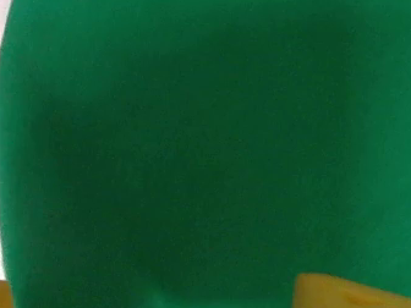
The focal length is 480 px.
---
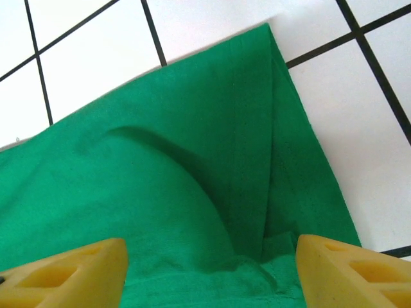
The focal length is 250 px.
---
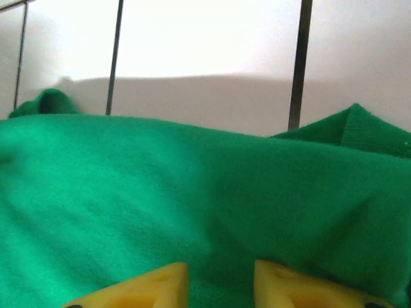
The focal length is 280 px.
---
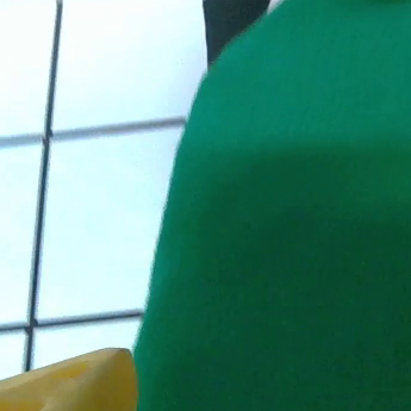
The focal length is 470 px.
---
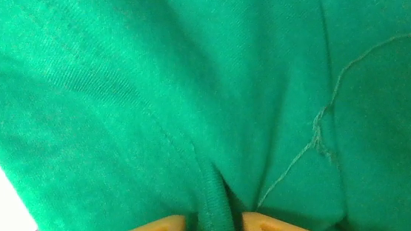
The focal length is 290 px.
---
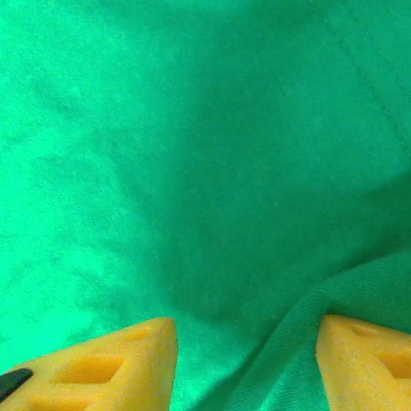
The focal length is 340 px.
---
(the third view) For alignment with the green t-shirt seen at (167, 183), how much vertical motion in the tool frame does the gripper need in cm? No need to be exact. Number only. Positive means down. -2
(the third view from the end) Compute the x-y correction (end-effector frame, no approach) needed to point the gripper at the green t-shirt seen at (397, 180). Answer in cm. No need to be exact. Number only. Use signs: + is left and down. -3, -2
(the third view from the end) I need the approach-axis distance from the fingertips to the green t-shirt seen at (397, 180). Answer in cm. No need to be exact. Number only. 5
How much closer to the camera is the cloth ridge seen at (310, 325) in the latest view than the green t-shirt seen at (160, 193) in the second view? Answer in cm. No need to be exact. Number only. 5
